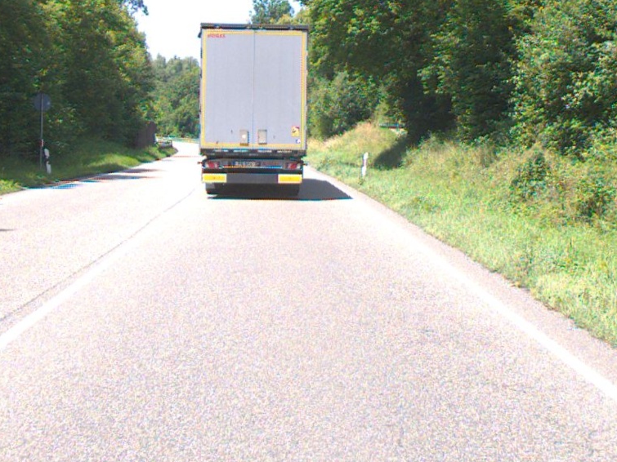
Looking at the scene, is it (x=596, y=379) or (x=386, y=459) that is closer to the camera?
(x=386, y=459)

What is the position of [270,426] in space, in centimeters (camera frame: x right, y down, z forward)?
(-20, 99, 714)

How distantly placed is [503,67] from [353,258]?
22.0 metres

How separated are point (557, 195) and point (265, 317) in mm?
17841

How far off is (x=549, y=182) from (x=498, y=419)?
22.3m

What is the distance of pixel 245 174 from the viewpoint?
3168 centimetres

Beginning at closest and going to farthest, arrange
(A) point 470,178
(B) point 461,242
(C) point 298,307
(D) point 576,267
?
(C) point 298,307 < (D) point 576,267 < (B) point 461,242 < (A) point 470,178

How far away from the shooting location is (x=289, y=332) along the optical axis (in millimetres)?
10456

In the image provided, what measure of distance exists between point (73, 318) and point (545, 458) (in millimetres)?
5531

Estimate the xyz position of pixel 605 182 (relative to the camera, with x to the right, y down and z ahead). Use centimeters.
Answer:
(540, -85, 2403)

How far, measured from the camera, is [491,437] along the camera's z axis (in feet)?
23.0

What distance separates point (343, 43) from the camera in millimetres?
57500

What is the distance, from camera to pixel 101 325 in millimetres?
10723

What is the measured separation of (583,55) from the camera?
2927 centimetres

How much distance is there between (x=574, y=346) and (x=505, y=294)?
3.39 metres

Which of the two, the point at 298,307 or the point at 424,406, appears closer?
the point at 424,406

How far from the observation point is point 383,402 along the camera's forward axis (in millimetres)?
7800

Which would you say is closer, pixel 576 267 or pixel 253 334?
pixel 253 334

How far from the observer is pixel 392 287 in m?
13.7

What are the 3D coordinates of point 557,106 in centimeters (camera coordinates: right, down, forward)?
(620, -295, 3274)

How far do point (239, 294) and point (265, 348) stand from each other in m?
3.35

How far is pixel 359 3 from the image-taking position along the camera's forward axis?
55.0m

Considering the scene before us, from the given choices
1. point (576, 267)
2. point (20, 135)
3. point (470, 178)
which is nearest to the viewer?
point (576, 267)
